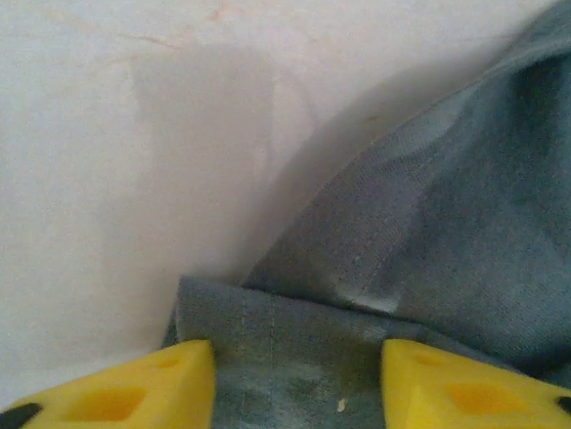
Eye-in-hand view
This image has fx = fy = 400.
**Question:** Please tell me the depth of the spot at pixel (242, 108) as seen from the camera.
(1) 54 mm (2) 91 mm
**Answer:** 2

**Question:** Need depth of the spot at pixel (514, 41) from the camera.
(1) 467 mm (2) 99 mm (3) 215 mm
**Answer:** 2

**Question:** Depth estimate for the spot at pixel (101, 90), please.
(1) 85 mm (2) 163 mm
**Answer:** 1

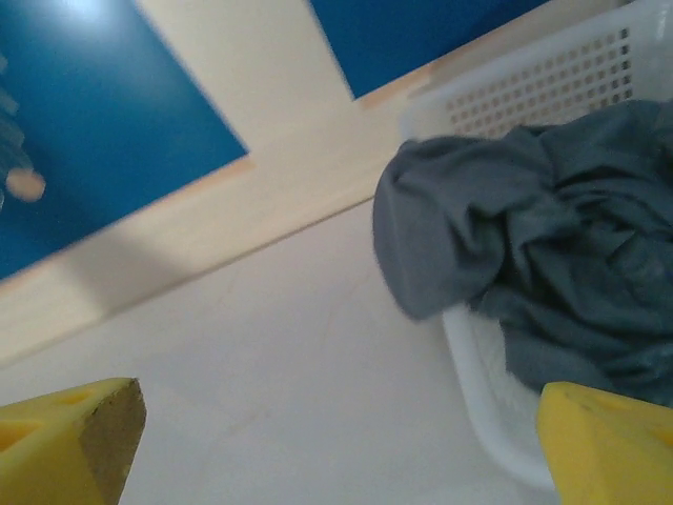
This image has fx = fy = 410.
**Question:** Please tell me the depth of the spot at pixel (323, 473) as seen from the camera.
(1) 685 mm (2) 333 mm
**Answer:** 2

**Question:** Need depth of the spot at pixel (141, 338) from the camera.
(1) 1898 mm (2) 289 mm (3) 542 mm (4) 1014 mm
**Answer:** 3

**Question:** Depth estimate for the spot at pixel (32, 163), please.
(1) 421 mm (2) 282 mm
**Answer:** 1

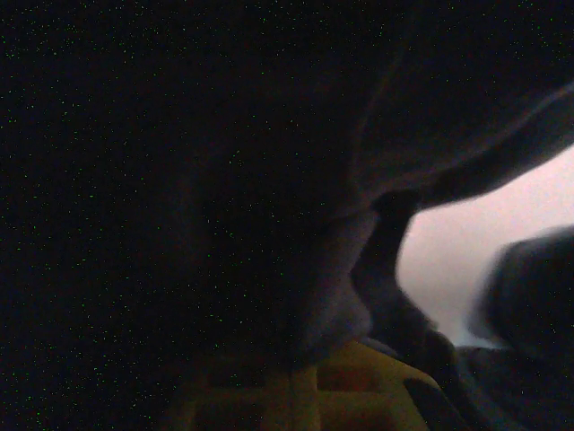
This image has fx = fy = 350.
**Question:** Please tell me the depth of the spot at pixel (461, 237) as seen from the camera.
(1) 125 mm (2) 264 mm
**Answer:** 2

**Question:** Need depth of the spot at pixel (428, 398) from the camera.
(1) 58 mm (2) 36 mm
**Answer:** 1

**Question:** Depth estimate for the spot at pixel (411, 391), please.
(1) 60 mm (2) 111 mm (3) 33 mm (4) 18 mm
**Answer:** 1

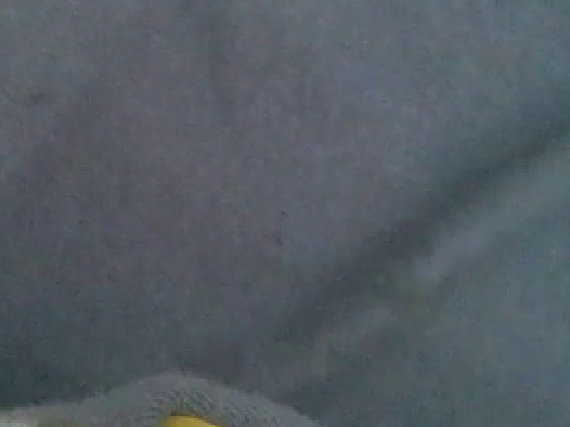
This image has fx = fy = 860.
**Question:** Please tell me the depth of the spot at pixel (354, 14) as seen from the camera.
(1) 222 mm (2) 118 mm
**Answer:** 1

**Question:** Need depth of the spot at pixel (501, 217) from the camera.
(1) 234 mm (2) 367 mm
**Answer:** 1

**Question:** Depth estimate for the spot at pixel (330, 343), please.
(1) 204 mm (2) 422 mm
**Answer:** 1

